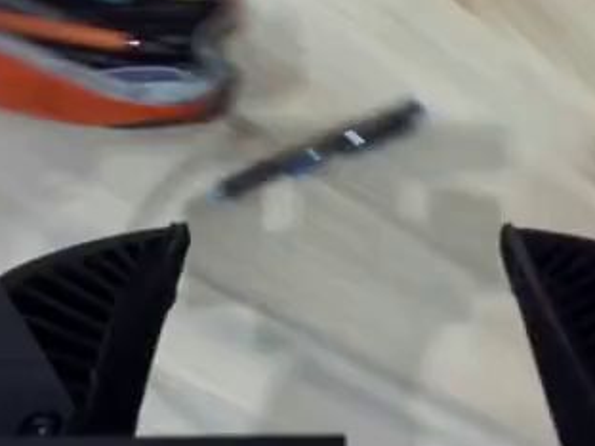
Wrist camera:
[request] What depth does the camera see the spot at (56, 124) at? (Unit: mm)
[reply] approximately 403 mm
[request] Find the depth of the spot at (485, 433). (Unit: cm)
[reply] approximately 46.4 cm
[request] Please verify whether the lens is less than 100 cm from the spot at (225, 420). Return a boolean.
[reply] true
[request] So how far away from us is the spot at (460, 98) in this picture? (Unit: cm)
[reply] approximately 42.5 cm
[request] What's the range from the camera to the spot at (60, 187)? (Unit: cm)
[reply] approximately 40.9 cm
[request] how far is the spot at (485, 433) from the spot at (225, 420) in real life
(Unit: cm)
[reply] approximately 17.0 cm
